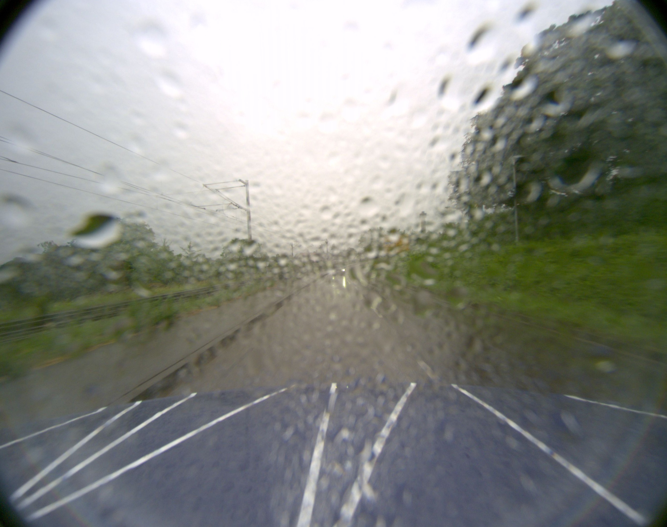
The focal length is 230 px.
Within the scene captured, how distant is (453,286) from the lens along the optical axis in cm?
1060

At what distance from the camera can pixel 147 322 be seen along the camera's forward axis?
500cm

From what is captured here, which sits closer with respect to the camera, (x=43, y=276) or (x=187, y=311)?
(x=187, y=311)

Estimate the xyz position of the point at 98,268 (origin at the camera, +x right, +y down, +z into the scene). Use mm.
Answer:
(-35358, 359, 35083)

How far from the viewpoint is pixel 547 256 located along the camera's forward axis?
837 cm

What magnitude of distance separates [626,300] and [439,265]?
11141 mm

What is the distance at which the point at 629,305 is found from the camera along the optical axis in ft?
15.6

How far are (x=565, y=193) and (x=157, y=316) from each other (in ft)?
75.3

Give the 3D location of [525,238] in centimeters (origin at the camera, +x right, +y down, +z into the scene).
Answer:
(1314, -192, 1616)

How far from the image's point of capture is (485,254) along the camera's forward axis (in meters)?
11.8

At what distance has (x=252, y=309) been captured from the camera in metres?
7.90

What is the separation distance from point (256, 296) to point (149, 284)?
89.0ft

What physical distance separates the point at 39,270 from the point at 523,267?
165 feet

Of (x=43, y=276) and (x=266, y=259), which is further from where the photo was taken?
(x=266, y=259)

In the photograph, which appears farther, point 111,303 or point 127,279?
point 127,279

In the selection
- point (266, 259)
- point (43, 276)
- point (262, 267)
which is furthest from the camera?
point (266, 259)

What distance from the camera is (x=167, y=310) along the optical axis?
571 centimetres

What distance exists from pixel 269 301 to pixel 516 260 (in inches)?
397

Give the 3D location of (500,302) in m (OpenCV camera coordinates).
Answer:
(5.26, 1.15, 7.45)

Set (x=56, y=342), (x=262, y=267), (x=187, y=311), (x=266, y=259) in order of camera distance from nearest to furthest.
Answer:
1. (x=56, y=342)
2. (x=187, y=311)
3. (x=262, y=267)
4. (x=266, y=259)

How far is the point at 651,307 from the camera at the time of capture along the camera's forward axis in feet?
14.7

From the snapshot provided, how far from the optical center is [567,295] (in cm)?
617

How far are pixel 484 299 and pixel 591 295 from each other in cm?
255
